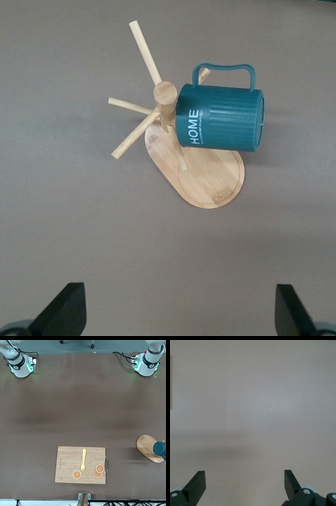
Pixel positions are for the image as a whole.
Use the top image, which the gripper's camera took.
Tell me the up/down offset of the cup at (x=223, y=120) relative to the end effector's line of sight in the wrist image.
0.115 metres up
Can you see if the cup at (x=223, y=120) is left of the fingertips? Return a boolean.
False
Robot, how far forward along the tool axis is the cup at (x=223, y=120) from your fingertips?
Approx. 0.222 metres
